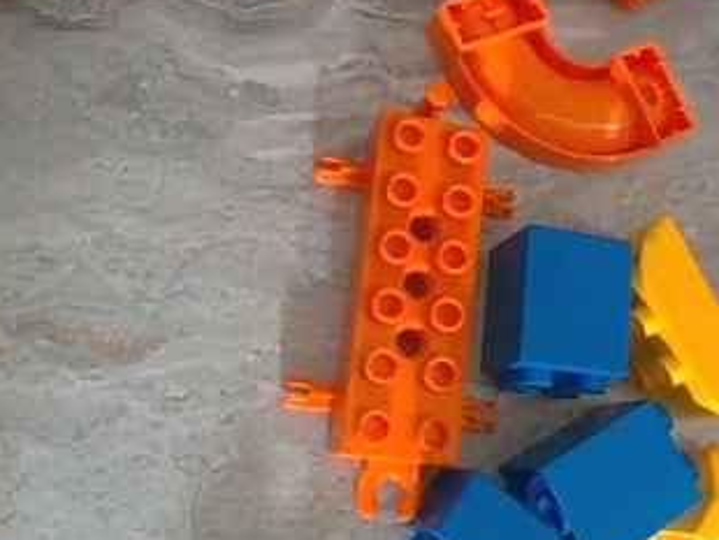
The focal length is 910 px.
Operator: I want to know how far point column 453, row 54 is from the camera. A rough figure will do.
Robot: 270 millimetres
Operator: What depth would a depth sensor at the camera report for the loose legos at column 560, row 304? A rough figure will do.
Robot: 240 millimetres
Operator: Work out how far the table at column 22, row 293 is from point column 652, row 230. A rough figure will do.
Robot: 170 millimetres
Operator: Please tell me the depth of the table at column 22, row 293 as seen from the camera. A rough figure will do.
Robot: 244 millimetres
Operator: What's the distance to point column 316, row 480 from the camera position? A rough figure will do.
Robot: 250 millimetres
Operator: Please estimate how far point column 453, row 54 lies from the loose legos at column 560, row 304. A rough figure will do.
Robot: 83 millimetres
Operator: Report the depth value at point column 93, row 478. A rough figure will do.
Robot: 239 millimetres
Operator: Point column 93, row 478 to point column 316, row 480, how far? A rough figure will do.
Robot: 56 millimetres
